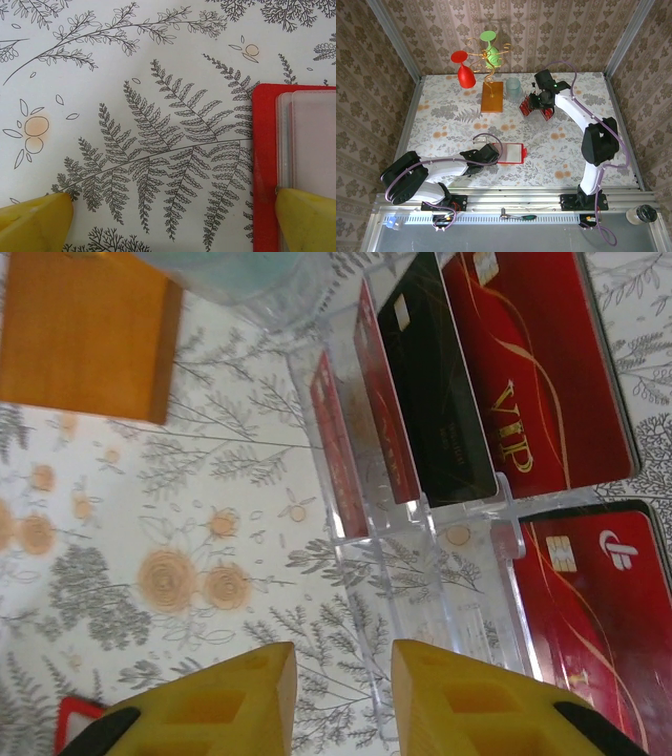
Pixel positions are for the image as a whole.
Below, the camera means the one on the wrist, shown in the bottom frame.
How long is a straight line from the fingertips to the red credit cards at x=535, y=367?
about 0.098 m
